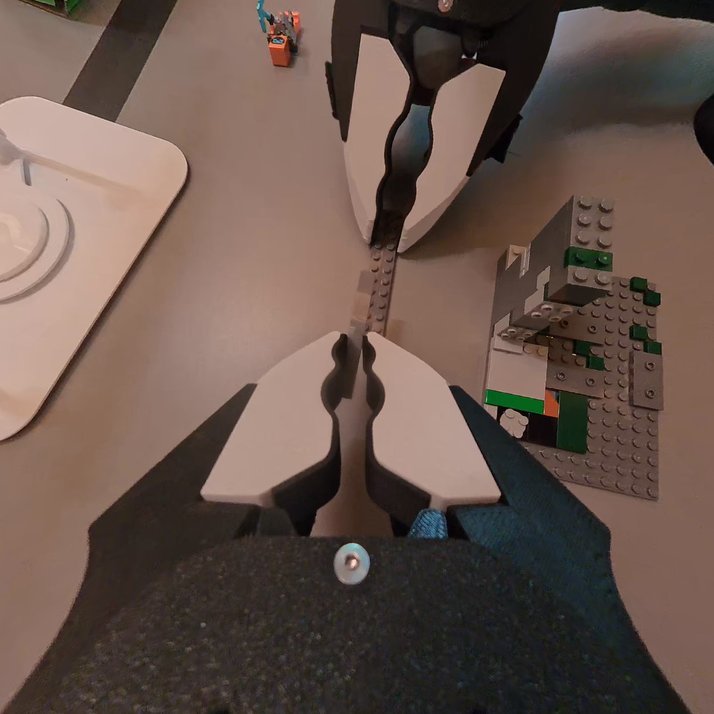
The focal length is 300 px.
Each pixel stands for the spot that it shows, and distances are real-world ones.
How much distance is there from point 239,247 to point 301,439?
6.74 inches

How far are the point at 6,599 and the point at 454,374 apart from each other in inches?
10.61

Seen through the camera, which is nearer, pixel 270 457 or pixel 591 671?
pixel 591 671

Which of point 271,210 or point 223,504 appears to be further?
point 271,210

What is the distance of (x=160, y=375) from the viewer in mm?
183

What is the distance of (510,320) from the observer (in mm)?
159

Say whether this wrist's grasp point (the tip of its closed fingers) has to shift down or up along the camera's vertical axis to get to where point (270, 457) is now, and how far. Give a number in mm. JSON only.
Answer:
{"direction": "down", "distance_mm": 33}

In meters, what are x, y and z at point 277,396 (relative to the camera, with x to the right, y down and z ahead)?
(-0.024, 0.012, 0.089)

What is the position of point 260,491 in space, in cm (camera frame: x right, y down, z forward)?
(-2.0, 2.9, 6.3)

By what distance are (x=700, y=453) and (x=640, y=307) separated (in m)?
0.088

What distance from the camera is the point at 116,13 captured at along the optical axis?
0.831ft

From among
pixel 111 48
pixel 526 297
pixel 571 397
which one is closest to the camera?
pixel 526 297

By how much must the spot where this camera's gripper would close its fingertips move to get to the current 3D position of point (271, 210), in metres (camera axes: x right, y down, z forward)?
(-0.058, -0.093, 0.065)

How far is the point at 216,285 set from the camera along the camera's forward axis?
196mm

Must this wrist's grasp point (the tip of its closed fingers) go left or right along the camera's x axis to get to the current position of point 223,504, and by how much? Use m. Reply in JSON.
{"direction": "left", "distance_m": 0.026}

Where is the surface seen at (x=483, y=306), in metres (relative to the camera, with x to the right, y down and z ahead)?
(0.081, -0.032, 0.190)

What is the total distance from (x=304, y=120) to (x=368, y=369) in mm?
215

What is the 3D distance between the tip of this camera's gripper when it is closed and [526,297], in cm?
8.6

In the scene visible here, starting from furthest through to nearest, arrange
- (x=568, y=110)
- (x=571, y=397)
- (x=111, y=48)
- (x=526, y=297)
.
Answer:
(x=111, y=48) → (x=568, y=110) → (x=571, y=397) → (x=526, y=297)

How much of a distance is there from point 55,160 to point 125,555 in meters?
0.297

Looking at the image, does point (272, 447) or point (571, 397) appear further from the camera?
point (571, 397)

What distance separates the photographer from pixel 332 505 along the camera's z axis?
166 millimetres

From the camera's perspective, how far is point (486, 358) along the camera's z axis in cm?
18.3

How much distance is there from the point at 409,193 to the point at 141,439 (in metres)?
0.233

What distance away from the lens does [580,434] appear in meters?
0.167

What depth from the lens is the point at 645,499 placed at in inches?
6.43

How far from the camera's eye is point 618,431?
169 millimetres
